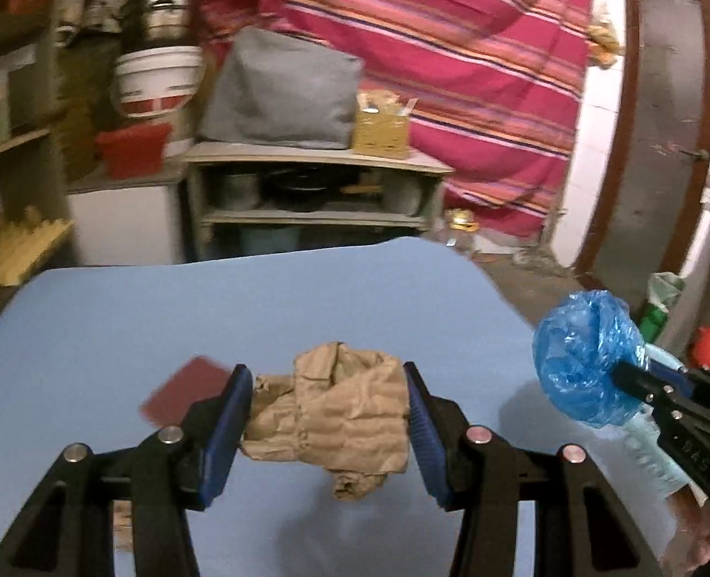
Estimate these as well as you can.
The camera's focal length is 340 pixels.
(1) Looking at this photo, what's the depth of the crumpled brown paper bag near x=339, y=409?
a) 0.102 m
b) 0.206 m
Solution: a
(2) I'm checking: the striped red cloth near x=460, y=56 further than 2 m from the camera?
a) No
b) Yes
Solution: a
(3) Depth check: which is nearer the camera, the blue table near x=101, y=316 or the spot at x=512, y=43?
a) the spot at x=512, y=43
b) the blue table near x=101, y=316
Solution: b
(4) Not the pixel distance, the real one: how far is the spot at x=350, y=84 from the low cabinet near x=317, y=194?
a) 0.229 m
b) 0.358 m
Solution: b
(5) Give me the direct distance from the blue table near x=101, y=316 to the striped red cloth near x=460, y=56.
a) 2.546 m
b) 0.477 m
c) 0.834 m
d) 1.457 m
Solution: d
